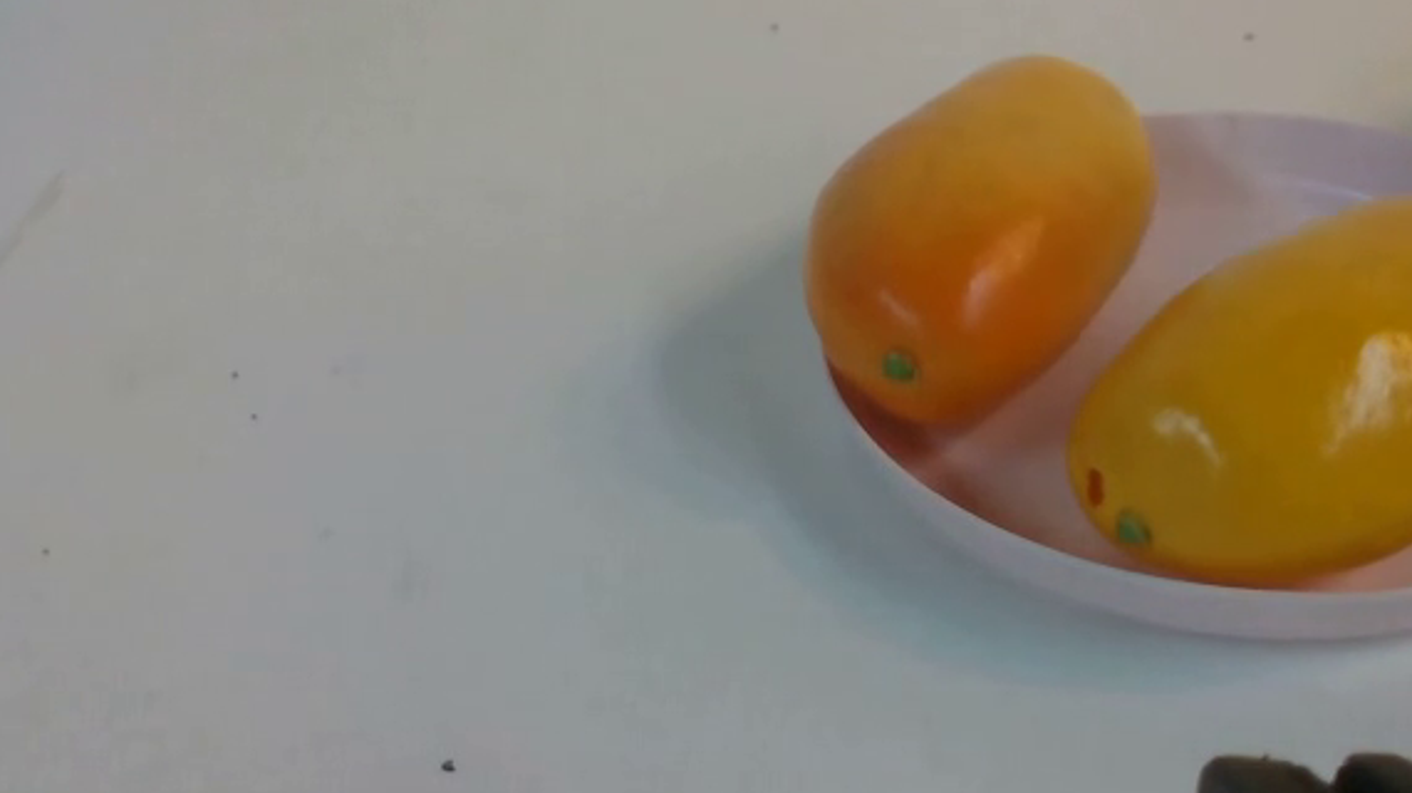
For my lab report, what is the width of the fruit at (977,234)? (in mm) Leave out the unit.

61

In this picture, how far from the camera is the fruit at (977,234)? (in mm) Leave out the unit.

300

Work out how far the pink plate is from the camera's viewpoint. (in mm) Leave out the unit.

397

